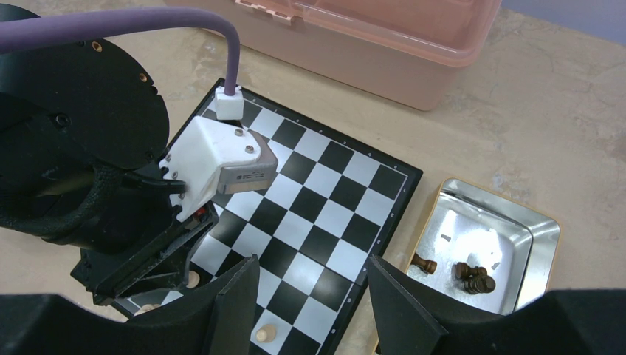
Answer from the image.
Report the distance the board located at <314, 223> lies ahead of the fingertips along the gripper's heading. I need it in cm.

13.9

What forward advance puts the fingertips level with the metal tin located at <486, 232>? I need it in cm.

12.8

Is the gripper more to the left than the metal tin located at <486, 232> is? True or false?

True.

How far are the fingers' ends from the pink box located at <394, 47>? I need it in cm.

23.4

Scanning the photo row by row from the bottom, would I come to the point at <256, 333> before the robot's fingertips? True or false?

True.

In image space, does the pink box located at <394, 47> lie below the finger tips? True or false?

False.

